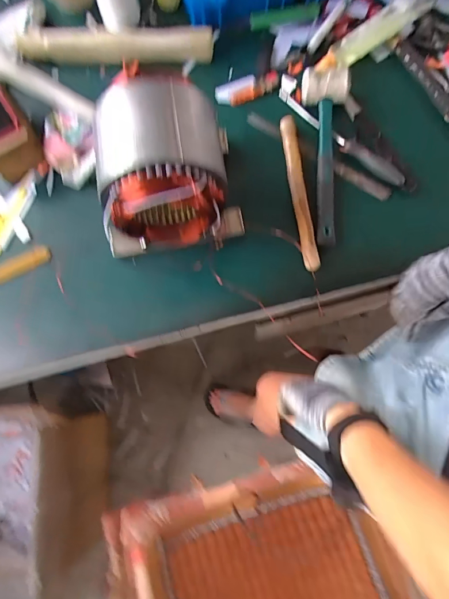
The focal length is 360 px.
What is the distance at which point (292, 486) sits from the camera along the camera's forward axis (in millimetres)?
671

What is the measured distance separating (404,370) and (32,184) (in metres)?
0.617

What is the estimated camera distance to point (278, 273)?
541 mm

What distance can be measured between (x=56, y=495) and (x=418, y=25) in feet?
3.738

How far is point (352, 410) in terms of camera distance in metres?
0.398

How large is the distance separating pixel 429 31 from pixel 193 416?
1.115m

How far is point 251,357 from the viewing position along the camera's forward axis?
4.034ft

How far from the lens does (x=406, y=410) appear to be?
41.5 centimetres

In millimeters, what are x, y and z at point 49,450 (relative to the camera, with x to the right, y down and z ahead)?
(-393, 338, 819)

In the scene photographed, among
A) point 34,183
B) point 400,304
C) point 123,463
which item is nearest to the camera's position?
point 400,304

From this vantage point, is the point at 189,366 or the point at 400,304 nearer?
the point at 400,304

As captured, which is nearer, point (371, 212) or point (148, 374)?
point (371, 212)

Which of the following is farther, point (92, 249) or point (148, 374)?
point (148, 374)

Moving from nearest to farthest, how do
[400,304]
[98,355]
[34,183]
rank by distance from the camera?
1. [400,304]
2. [98,355]
3. [34,183]

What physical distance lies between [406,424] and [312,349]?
839mm

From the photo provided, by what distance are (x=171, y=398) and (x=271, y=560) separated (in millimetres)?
640

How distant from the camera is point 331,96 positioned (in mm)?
578

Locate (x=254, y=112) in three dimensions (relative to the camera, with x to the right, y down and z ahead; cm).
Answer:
(4.8, -30.2, 59.0)

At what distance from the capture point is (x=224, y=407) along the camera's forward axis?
1.085 m

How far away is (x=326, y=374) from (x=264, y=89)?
477 millimetres

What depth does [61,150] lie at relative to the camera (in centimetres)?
57.2

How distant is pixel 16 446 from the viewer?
96.5 centimetres

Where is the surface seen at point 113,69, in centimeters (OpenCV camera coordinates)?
(-19.1, -39.5, 62.7)
